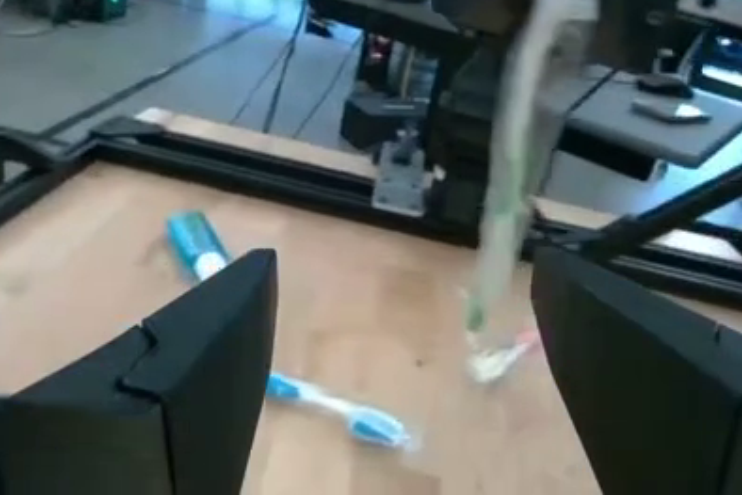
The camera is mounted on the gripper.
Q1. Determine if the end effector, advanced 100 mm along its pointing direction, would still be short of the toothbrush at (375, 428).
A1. yes

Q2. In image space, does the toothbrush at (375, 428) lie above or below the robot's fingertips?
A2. below

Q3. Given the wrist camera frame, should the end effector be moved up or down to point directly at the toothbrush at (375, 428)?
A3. down

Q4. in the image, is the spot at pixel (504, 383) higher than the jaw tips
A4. no

